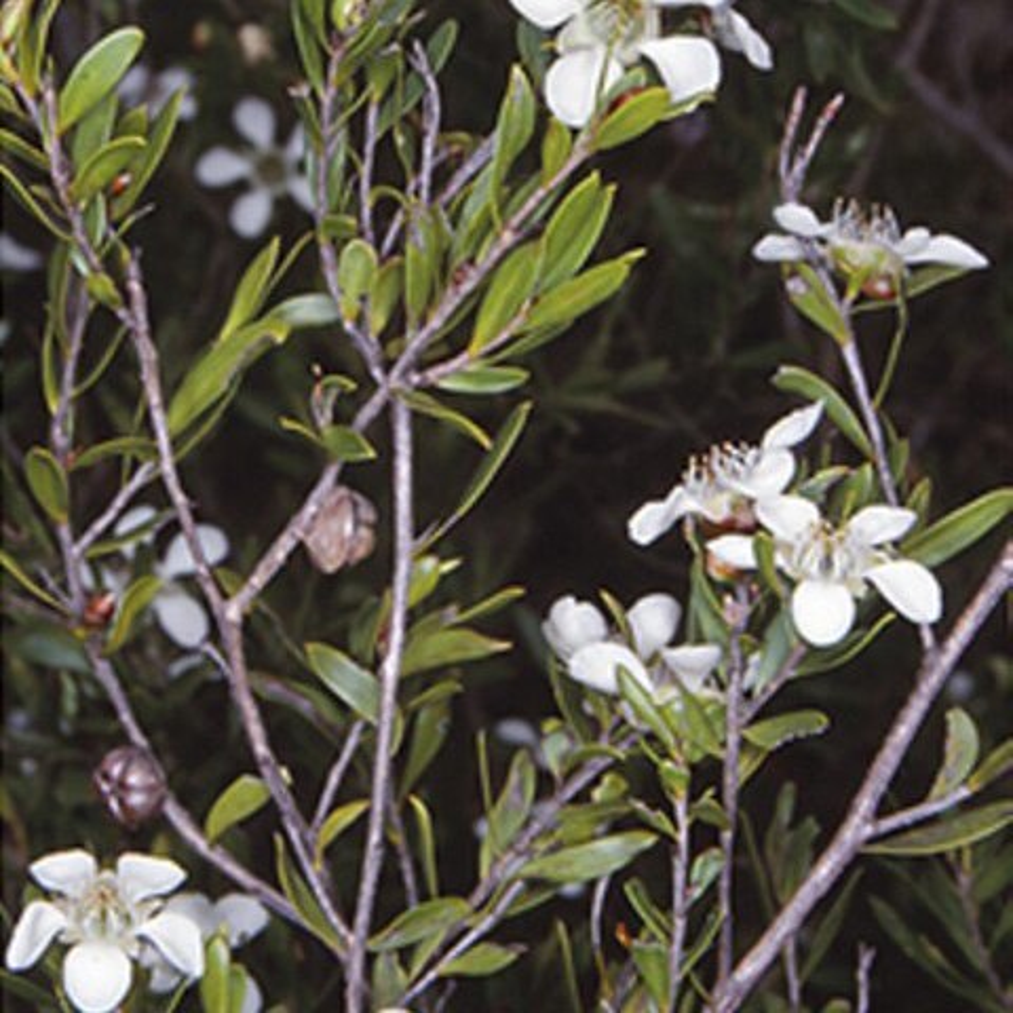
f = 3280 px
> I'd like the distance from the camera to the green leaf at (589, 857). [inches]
12.4 in
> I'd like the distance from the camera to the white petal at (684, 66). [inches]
11.8 in
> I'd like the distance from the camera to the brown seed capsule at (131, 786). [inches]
12.7 in
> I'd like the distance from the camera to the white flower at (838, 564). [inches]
11.8 in
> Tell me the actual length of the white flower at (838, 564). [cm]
2.2 cm
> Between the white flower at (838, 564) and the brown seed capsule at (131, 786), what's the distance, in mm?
75 mm
